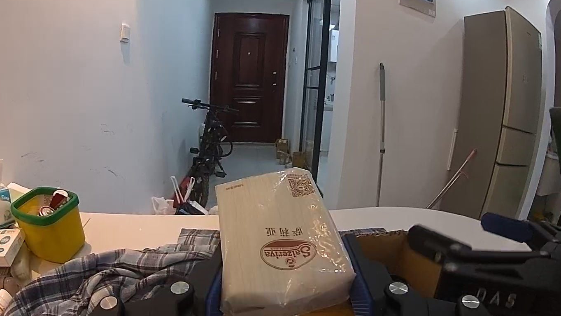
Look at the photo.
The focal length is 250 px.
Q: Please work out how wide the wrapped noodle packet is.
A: 4.9cm
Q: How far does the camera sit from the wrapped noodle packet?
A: 9.8cm
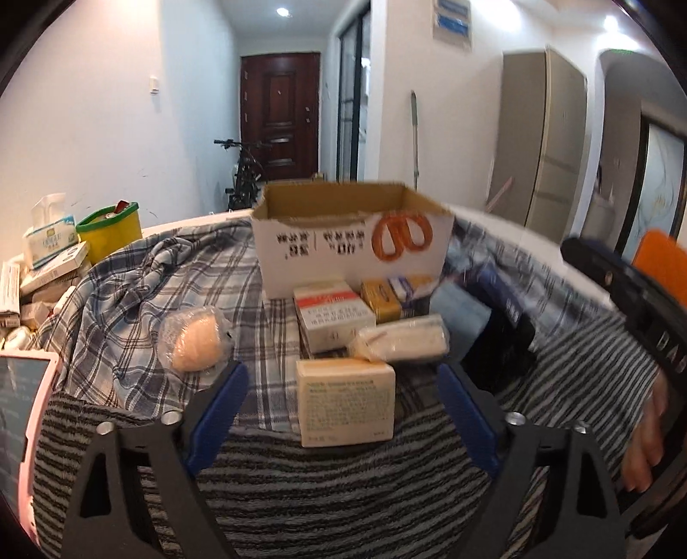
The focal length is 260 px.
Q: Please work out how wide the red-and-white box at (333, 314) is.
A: 5.7cm
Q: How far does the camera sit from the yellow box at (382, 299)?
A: 25.8cm
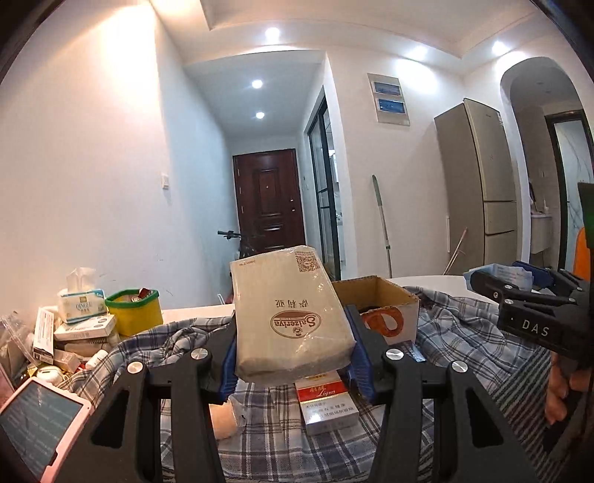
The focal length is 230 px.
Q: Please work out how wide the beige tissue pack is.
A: 4.8cm
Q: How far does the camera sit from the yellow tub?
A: 38.5cm
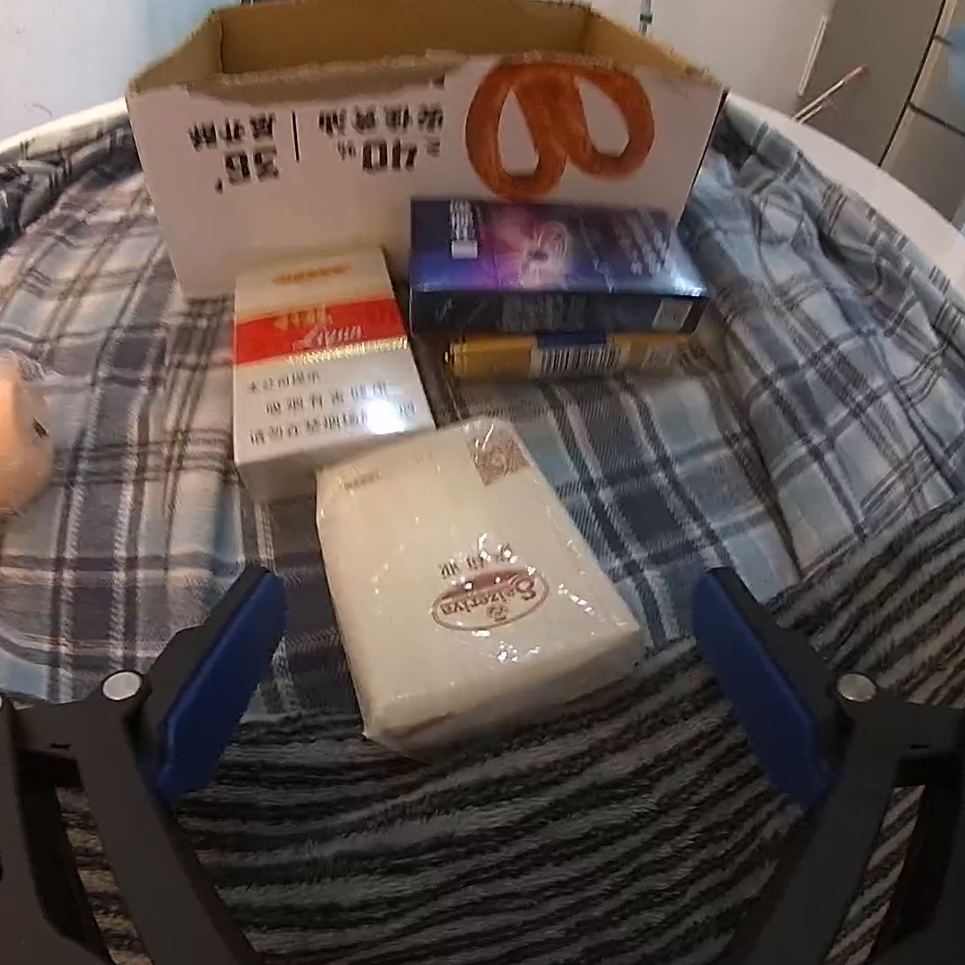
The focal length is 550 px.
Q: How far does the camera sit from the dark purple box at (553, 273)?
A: 16.3cm
